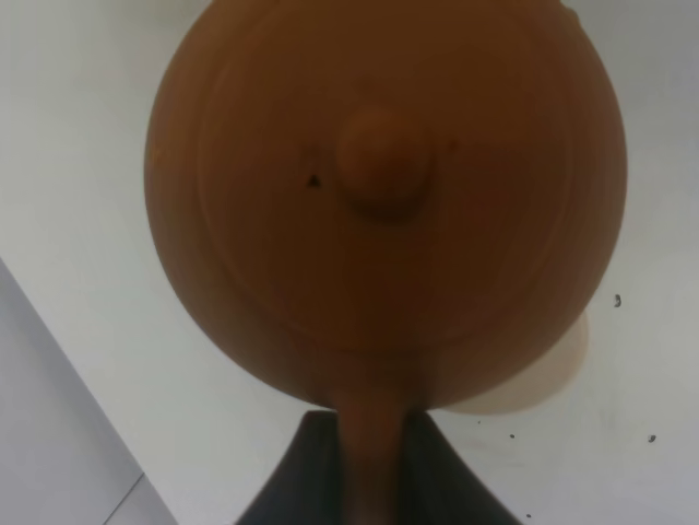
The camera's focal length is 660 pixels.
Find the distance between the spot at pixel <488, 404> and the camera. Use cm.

Maybe 29.2cm.

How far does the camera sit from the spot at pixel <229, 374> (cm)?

The spot at pixel <229, 374> sits about 34.7cm away.

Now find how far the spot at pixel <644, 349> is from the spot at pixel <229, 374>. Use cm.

The distance is about 20.0cm.

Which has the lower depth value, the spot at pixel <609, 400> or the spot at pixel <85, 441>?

The spot at pixel <609, 400>, I think.

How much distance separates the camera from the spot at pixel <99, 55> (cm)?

Around 26.9cm.

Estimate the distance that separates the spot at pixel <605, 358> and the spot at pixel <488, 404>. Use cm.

Looks like 5.7cm.

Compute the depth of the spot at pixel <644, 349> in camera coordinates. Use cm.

25.2cm, roughly.

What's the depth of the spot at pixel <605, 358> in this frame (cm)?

25.8cm or so.

